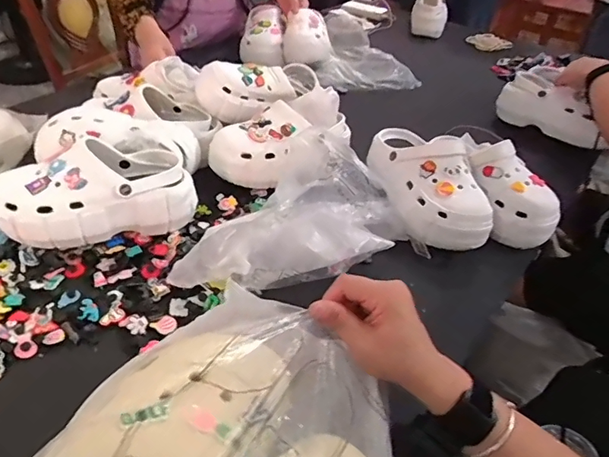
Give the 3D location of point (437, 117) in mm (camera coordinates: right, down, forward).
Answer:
(381, -319, 1369)

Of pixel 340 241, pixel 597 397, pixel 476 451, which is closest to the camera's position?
pixel 476 451

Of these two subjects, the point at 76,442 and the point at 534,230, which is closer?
the point at 76,442

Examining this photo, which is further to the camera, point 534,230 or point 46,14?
point 46,14

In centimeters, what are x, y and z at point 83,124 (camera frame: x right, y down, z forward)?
(-33.4, -15.8, 72.3)

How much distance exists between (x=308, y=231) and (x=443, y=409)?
0.273 m

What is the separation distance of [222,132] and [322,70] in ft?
1.492

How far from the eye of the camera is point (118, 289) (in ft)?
1.981

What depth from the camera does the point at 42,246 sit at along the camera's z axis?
0.630m

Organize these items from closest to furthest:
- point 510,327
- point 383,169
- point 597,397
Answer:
point 383,169
point 597,397
point 510,327

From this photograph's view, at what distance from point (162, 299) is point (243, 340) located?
0.875ft

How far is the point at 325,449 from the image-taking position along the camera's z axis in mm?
332

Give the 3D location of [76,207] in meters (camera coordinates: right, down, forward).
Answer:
(-0.297, -0.027, 0.620)

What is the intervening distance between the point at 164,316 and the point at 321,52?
83.4 centimetres

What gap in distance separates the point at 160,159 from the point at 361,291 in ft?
1.337

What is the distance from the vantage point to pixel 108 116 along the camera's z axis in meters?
0.752

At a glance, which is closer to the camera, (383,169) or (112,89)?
(383,169)

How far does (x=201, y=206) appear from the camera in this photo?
0.740 m

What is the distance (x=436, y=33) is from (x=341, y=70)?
516 mm

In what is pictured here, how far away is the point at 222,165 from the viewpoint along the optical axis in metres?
0.752

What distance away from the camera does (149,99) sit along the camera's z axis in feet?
2.637

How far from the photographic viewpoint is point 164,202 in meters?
0.649

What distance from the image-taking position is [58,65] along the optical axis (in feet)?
5.820
